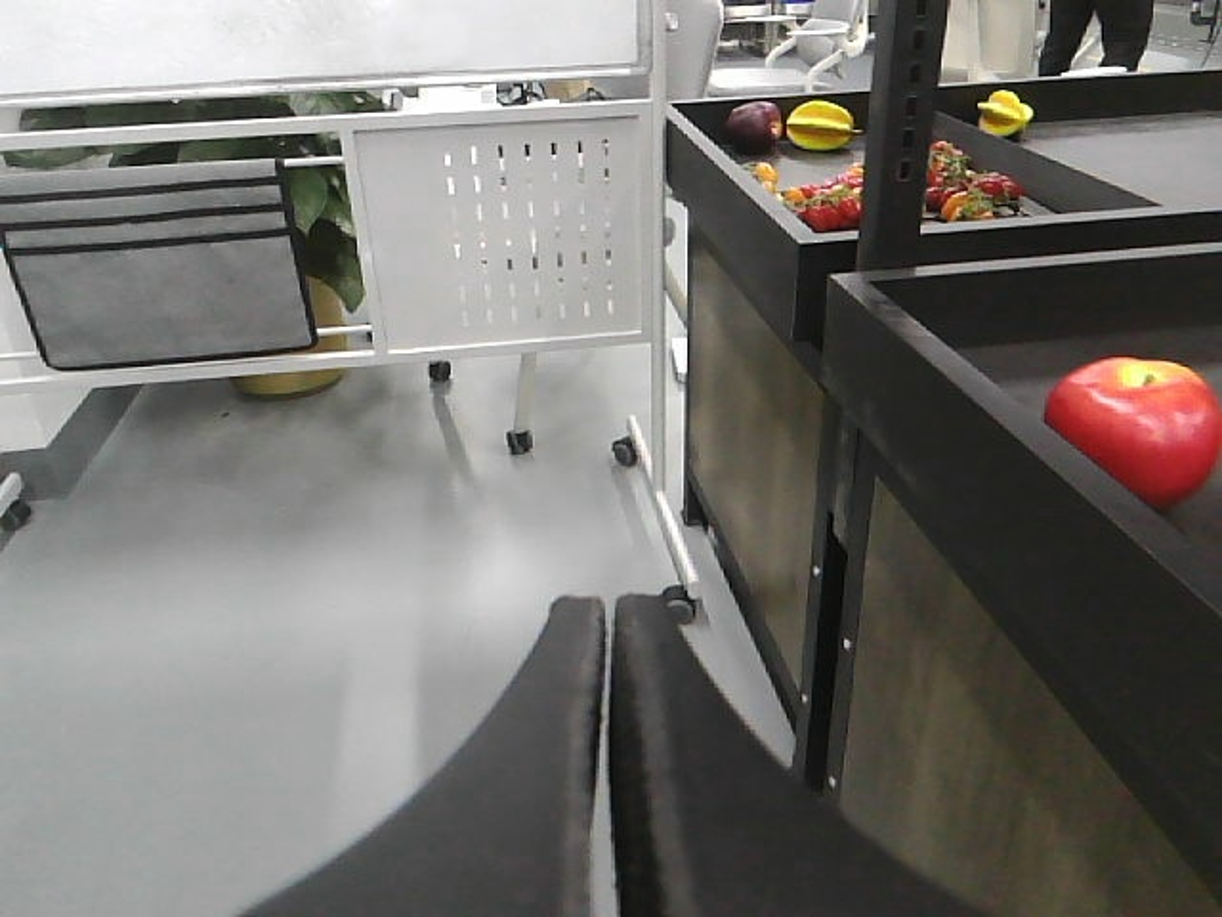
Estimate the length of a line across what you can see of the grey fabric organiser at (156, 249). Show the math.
Actual span ≈ 30.2 cm
Endpoints: (151, 167), (163, 362)
Apparent span = √((163 - 151)² + (362 - 167)²) = 195 px
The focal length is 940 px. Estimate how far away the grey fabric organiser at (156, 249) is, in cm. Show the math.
Depth = focal length × actual span / apparent span = 940 × 30.2 / 195 = 145.6 cm
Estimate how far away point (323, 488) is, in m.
1.977
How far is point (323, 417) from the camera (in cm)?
227.3
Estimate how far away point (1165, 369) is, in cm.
59.1
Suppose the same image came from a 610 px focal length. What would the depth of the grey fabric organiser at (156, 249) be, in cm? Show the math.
Depth = focal length × actual span / apparent span = 610 × 30.2 / 195 = 94.5 cm
